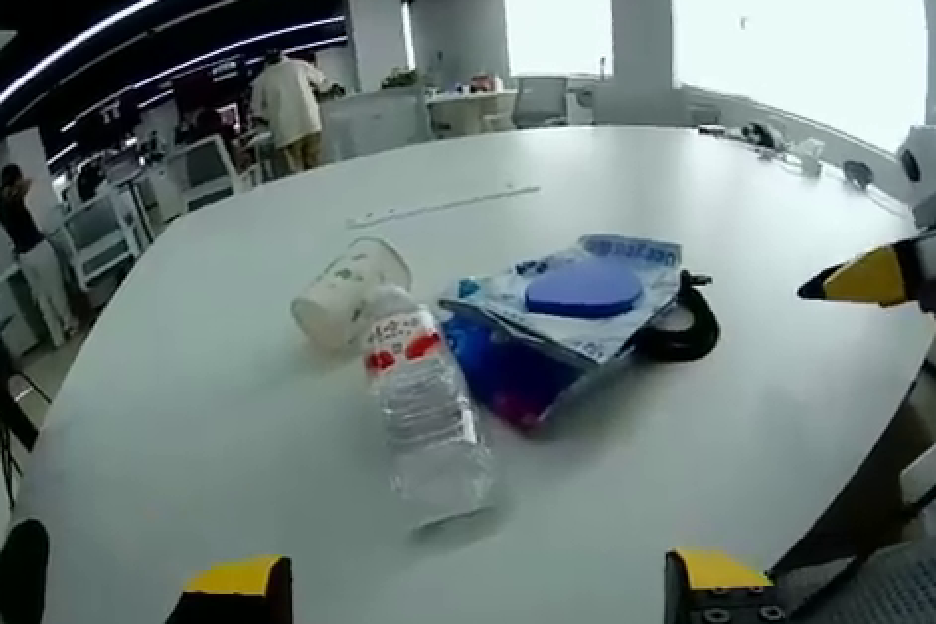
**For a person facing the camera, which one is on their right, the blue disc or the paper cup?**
The paper cup

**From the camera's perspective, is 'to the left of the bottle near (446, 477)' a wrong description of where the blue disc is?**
Yes

